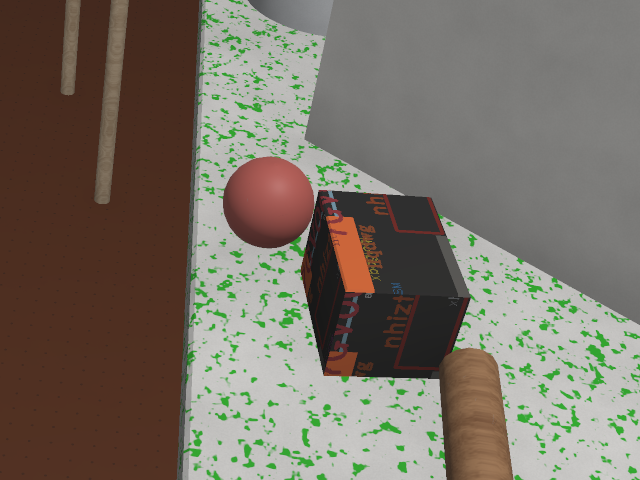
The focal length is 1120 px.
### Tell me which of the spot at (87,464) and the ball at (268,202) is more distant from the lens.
Checking the spot at (87,464) against the ball at (268,202), the farther from the camera turns out to be the spot at (87,464).

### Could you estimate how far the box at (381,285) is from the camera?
The camera is separated from the box at (381,285) by 0.447 metres.

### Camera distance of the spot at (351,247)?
The distance from the camera to the spot at (351,247) comes out to 0.464 metres.

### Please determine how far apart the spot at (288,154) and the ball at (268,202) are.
Measured point to point, the spot at (288,154) and the ball at (268,202) are 0.103 metres apart.

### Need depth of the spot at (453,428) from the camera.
Measured from the camera, the spot at (453,428) is 0.430 metres away.

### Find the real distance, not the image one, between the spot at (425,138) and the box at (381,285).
A straight line from the spot at (425,138) to the box at (381,285) would be 0.143 metres long.

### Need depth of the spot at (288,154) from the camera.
The distance from the camera to the spot at (288,154) comes out to 0.602 metres.

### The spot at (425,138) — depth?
The estimated depth of the spot at (425,138) from the camera is 0.569 metres.

